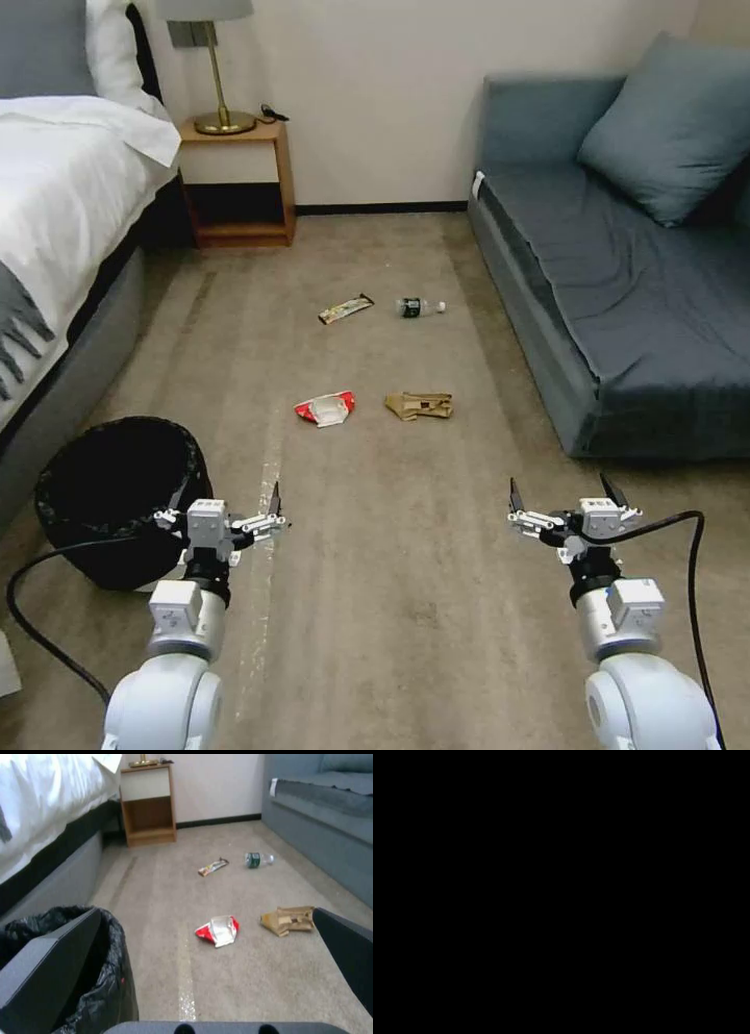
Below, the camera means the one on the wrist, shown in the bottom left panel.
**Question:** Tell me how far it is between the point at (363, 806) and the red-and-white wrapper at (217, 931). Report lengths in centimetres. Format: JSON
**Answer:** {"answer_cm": 64.7}

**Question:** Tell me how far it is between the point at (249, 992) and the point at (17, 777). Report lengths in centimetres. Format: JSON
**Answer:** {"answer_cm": 79.4}

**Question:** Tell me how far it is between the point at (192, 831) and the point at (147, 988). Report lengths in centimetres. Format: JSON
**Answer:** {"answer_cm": 136.6}

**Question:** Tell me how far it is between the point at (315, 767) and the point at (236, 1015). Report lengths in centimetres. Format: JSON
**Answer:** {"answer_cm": 167.4}

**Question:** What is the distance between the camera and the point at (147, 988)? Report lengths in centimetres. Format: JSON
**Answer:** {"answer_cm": 55.5}

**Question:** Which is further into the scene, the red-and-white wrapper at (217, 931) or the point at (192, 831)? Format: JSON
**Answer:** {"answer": "point at (192, 831)"}

